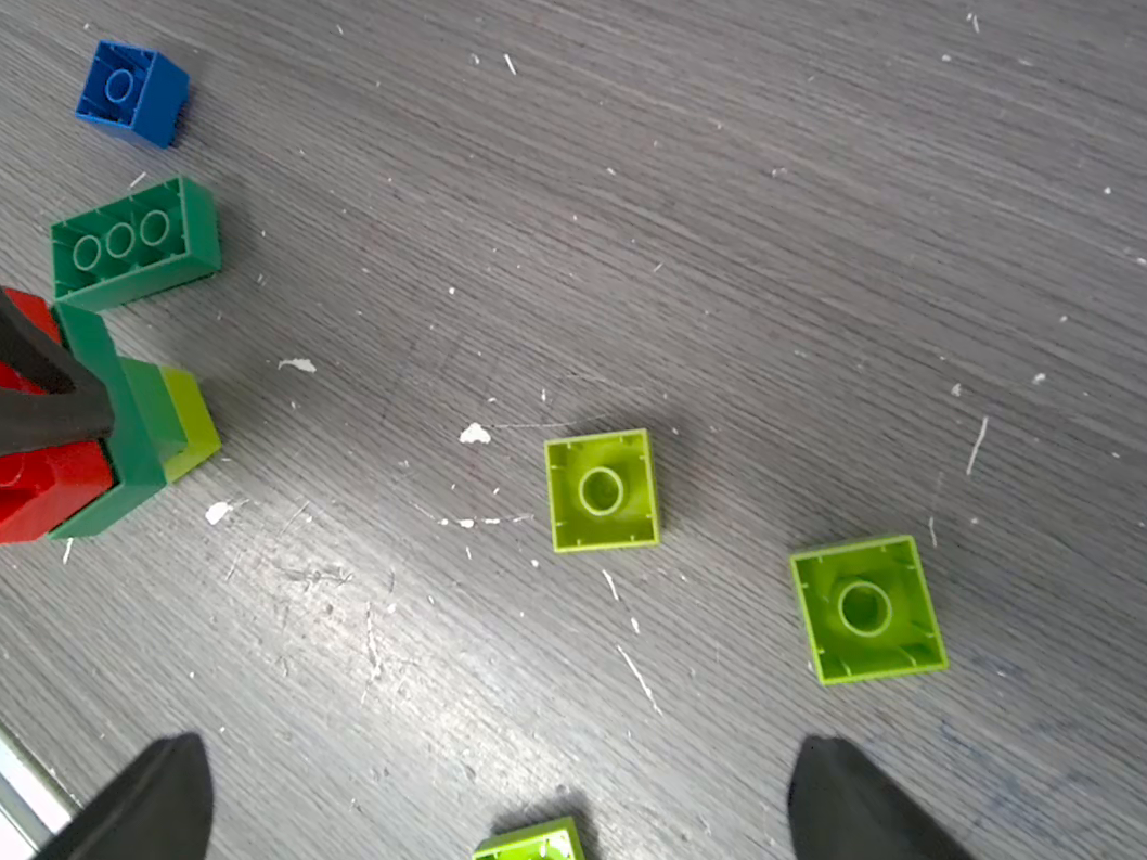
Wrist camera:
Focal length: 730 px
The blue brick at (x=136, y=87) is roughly 4.1 cm across.
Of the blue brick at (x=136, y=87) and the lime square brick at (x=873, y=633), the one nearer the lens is the lime square brick.
